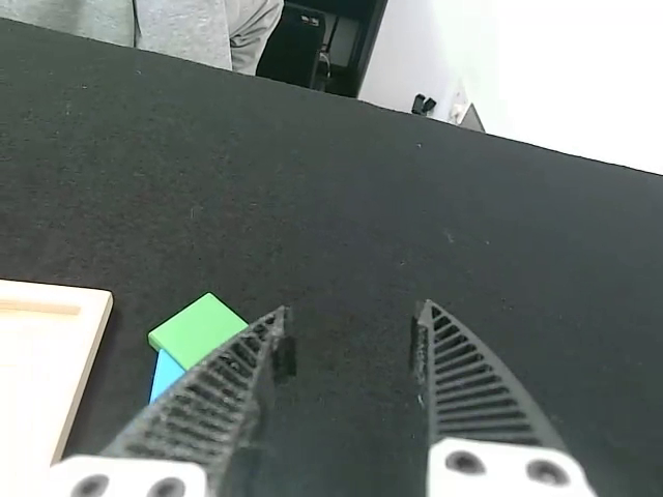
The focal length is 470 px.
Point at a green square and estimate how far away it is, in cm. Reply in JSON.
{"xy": [201, 326], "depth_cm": 20.3}
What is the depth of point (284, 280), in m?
0.24
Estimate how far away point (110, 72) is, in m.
0.33
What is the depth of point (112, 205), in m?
0.25
